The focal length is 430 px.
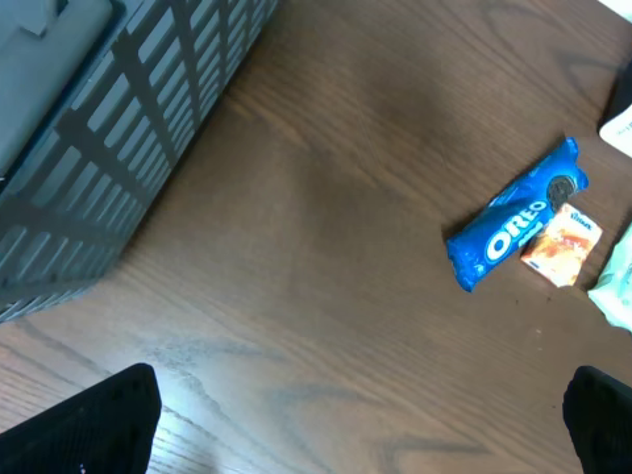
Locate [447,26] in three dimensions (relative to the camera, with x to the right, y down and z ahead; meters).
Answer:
(0.142, -0.228, 0.449)

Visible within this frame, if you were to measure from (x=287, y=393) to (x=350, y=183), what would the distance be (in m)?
0.20

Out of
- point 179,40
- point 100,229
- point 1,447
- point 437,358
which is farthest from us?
point 437,358

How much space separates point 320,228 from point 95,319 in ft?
0.67

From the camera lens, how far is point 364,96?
426 mm

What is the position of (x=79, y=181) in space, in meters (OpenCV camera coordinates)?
(-0.101, -0.024, 0.194)

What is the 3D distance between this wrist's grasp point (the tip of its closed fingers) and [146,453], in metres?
0.05

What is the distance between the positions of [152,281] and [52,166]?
9.00 inches

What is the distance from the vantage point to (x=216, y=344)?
0.38 metres

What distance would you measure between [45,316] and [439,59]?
0.44 m

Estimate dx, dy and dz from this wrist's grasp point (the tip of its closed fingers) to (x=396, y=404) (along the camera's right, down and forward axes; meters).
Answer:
(0.067, 0.122, 0.297)

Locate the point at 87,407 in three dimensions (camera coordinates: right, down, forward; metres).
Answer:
(-0.041, 0.030, 0.080)

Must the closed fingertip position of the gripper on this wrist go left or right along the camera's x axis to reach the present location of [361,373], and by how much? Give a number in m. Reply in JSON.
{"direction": "right", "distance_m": 0.034}

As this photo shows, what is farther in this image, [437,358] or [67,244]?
[437,358]

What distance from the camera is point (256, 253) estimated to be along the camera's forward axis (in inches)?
15.48

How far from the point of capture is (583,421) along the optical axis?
83 mm

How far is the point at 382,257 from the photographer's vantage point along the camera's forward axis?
40.7cm

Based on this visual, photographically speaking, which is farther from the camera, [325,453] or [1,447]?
[325,453]

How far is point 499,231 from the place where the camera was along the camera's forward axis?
15.29 inches

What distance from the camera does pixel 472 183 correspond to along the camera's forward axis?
0.43 meters

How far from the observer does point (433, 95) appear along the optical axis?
17.18 inches

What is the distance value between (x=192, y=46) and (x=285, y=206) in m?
0.19

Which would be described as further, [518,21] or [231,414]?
[518,21]

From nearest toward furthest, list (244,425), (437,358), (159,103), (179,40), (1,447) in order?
1. (1,447)
2. (179,40)
3. (159,103)
4. (244,425)
5. (437,358)

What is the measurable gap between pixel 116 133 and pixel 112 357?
9.22 inches

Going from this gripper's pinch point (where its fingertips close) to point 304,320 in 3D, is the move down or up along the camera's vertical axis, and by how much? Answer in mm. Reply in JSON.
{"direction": "down", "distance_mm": 42}

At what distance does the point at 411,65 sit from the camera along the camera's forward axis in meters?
0.44
